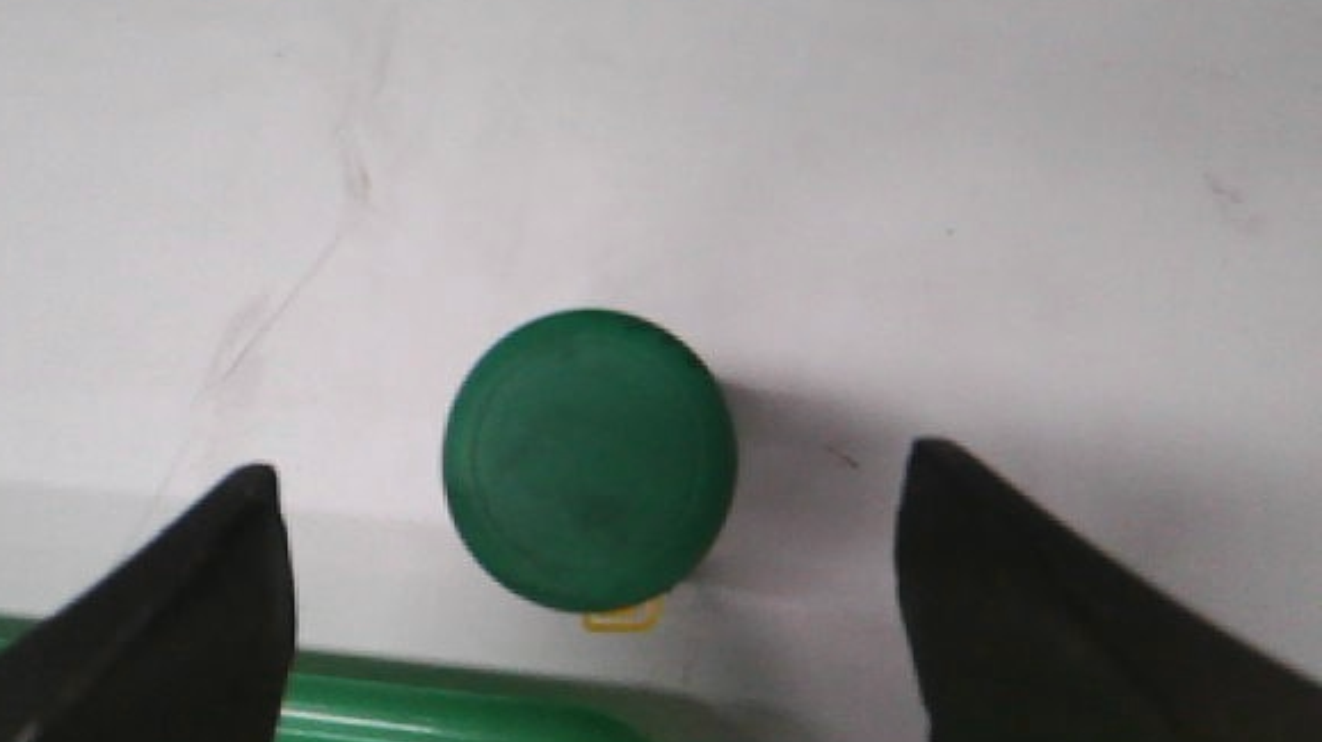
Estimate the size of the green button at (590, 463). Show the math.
Actual size: about 3.8 cm
Edges: (590, 311), (590, 610)
Size in pixels = 610 - 311 = 299 px
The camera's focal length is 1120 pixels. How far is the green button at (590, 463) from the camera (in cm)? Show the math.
Distance = focal length * actual size / size in pixels = 1120 * 3.8 / 299 = 14.2 cm
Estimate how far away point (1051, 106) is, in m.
0.231
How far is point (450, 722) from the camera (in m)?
0.181
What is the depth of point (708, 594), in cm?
21.0
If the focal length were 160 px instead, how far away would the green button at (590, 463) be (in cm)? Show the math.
Distance = focal length * actual size / size in pixels = 160 * 3.8 / 299 = 2.0 cm
